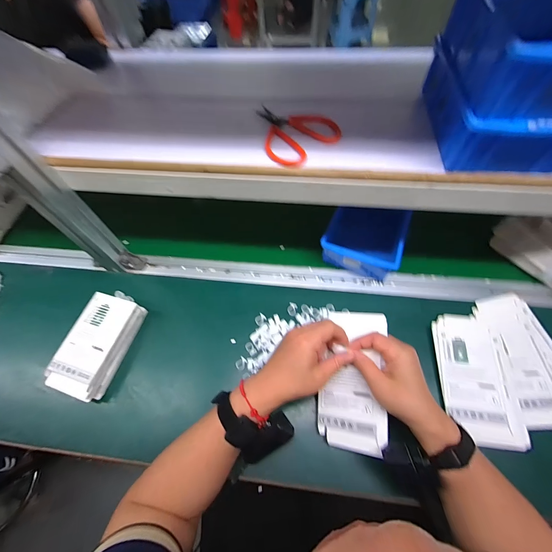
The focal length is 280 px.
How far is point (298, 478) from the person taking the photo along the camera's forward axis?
37.4cm

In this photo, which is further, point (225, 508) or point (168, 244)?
point (168, 244)

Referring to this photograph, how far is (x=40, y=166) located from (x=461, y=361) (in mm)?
648

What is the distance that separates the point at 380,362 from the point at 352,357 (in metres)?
0.038

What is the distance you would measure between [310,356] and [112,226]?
46.4 cm

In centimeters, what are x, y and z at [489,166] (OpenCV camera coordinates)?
(23.8, -12.2, 30.7)

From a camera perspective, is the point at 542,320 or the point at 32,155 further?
the point at 542,320

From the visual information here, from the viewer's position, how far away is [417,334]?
0.466 meters

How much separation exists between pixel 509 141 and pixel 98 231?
570 mm

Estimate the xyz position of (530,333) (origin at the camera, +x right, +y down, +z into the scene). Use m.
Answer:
(0.403, 0.091, 0.437)

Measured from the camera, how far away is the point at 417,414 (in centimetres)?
30.8

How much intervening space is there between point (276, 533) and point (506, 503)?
12.63 inches

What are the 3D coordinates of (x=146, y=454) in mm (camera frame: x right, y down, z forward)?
(-189, 260, 402)

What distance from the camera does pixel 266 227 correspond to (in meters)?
0.690

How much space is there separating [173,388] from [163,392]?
0.050 ft

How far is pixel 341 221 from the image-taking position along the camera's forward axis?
58.8 centimetres

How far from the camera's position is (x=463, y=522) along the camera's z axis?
315 mm

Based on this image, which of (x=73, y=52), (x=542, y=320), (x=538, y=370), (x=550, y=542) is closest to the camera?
(x=550, y=542)

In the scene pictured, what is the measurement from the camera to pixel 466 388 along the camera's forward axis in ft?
1.319

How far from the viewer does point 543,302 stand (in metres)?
0.495

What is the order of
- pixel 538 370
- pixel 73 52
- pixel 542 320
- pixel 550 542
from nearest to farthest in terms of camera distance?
1. pixel 550 542
2. pixel 538 370
3. pixel 73 52
4. pixel 542 320

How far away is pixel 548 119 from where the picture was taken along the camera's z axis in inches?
10.04

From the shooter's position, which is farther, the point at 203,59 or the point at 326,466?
the point at 203,59
